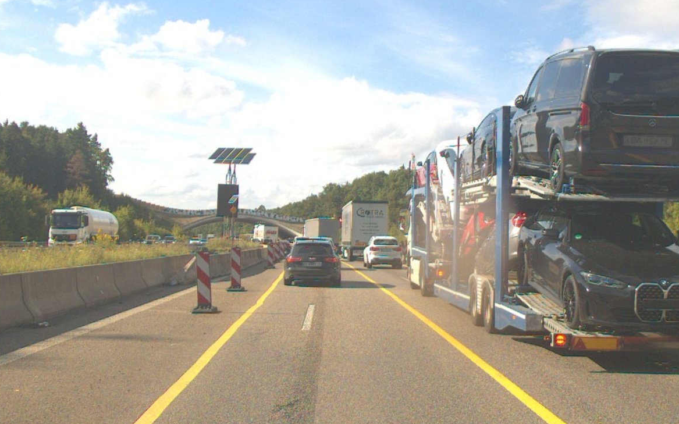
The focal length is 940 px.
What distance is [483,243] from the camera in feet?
63.0

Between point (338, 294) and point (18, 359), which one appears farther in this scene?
point (338, 294)

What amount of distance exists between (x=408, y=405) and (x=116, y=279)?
51.6 feet

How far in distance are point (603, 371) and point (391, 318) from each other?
24.6 ft

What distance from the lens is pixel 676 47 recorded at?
37.1 ft

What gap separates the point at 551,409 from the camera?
857 centimetres

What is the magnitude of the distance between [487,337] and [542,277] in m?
1.45

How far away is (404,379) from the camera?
10.4 metres

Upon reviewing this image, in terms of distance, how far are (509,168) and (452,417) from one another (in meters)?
6.60

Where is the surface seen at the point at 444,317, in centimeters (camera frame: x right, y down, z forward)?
(208, 201, 1857)

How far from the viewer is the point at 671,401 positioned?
8.99 meters

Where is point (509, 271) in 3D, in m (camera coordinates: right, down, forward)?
(2.56, 0.86, 14.11)

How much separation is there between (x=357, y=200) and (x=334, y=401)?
5608cm

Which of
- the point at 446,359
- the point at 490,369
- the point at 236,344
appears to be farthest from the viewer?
the point at 236,344

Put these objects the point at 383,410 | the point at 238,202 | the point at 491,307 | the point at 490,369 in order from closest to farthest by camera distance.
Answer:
the point at 383,410 < the point at 490,369 < the point at 491,307 < the point at 238,202

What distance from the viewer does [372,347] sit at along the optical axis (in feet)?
43.1

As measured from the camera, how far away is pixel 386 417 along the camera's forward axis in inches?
318

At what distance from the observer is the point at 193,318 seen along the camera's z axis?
17528 mm

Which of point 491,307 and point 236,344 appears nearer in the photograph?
point 236,344

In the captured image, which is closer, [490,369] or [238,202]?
[490,369]

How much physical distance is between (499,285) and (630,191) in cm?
355

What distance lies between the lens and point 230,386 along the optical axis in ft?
32.1

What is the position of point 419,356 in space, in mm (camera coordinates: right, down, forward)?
(1062, 1816, 12351)
